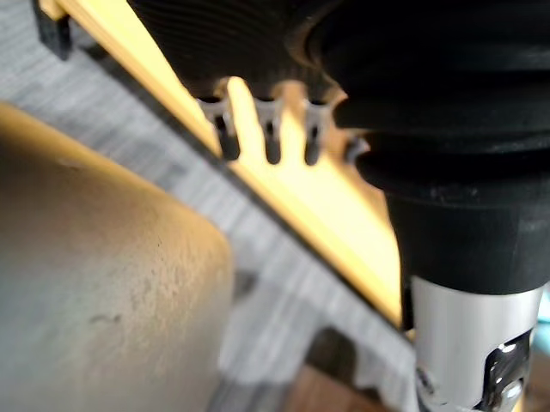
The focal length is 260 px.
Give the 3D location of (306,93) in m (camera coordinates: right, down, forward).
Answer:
(0.008, -0.044, 0.094)

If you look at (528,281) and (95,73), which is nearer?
(528,281)

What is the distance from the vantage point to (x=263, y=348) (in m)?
0.62

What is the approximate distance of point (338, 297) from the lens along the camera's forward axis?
769 millimetres

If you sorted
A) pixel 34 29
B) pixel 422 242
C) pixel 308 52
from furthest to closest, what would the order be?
pixel 34 29
pixel 422 242
pixel 308 52

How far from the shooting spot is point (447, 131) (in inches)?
2.09

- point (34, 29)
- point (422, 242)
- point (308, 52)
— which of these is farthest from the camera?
point (34, 29)

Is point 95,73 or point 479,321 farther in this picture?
point 95,73

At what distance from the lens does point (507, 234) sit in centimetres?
7.8

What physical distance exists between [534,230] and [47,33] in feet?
2.14

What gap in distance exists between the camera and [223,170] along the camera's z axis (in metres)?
0.59

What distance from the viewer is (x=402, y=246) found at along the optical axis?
0.11m

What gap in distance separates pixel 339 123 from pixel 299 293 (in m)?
0.66

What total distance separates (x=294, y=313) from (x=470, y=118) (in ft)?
2.25

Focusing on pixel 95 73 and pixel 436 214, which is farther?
pixel 95 73

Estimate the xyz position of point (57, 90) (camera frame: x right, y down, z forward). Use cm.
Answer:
(-38.6, -21.0, 43.6)

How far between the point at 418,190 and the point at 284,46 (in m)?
0.05

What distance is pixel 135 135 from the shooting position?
500mm

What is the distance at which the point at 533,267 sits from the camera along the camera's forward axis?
83 mm

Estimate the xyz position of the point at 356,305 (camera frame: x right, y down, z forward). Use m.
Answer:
(0.223, 0.283, 0.812)

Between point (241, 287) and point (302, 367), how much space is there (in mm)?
277

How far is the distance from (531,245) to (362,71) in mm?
74

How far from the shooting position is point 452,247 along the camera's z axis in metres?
0.09
